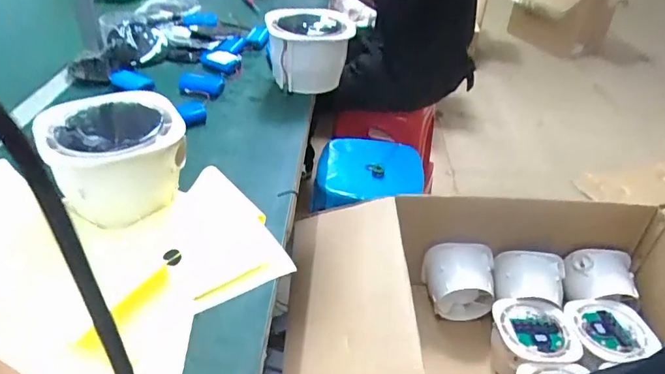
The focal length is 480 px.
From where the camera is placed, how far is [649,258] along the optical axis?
937 mm

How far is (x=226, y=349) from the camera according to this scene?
414mm

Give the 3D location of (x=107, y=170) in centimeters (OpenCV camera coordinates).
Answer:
(-21.7, -1.6, 46.5)

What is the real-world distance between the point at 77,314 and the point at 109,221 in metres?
0.11

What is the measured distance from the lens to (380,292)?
2.387 feet

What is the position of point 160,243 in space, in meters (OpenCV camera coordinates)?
(-0.198, 0.064, 0.554)

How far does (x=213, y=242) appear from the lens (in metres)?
0.53

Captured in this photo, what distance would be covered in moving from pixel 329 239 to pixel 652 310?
652 mm

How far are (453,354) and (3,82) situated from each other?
1.02 meters

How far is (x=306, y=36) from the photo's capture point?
0.70 metres

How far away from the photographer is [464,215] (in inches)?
37.85

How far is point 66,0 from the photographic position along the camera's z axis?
77.6cm

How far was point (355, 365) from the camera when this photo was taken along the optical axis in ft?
2.22

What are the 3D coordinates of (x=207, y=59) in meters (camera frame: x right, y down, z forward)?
(-0.208, -0.212, 0.804)

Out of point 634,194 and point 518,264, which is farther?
point 634,194

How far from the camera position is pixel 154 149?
0.46m

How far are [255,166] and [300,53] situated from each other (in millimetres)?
216

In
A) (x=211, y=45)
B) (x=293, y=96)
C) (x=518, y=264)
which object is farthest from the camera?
(x=518, y=264)

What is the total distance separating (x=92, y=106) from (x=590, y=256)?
941 mm

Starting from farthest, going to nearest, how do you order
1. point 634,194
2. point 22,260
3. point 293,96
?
1. point 634,194
2. point 293,96
3. point 22,260

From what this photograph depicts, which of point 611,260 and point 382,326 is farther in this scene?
point 611,260

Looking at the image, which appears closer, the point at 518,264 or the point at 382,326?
the point at 382,326

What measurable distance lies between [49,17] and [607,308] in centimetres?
113.2
